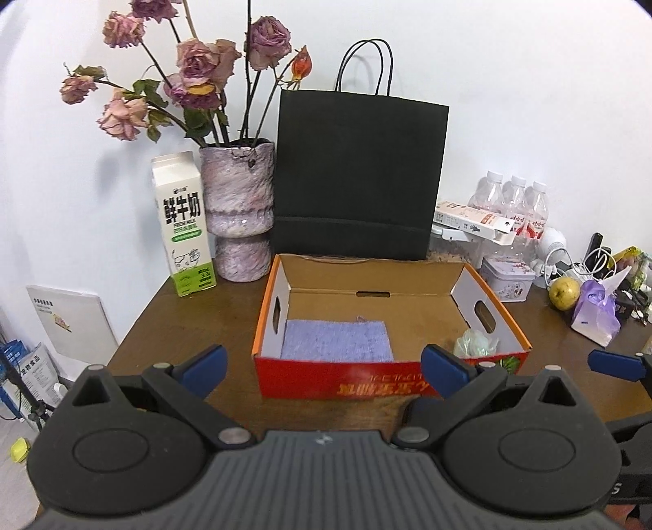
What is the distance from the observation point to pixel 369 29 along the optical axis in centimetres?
40.8

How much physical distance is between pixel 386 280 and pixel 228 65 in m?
0.41

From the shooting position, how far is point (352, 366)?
29.0 cm

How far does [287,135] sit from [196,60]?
0.18 m

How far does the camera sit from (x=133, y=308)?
719mm

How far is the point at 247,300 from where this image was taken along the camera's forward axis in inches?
19.20

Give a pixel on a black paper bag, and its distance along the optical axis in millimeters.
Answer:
(359, 175), 440 millimeters

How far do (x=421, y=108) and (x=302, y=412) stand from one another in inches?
16.91

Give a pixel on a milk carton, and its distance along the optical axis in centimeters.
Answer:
(183, 228), 43.6 centimeters

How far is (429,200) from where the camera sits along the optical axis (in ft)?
1.46

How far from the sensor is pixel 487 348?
322 mm

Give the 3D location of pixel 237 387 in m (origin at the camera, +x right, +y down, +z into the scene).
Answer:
(-0.104, 0.137, 0.334)

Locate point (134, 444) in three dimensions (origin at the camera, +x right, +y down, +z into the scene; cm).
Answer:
(-4.1, 3.7, 4.8)

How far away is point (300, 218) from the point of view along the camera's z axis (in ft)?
1.56

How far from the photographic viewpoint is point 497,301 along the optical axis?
389 millimetres

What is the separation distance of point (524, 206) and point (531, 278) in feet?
0.52

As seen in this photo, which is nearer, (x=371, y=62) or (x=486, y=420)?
(x=486, y=420)

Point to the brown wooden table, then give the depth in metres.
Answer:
(192,322), 0.428 metres

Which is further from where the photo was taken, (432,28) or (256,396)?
(432,28)

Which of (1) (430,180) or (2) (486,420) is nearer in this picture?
(2) (486,420)

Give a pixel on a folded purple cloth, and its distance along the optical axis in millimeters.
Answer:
(336, 341), 405 millimeters
